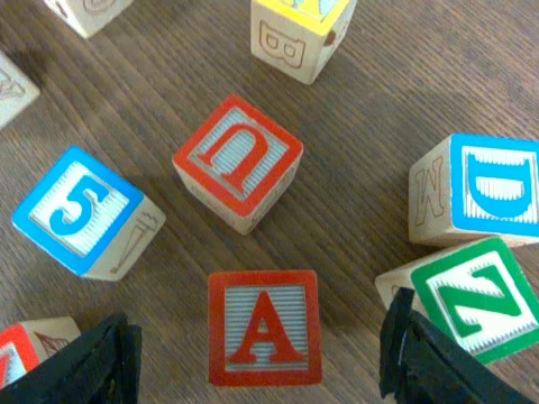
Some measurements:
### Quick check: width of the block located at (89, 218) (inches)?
approximately 1.6 inches

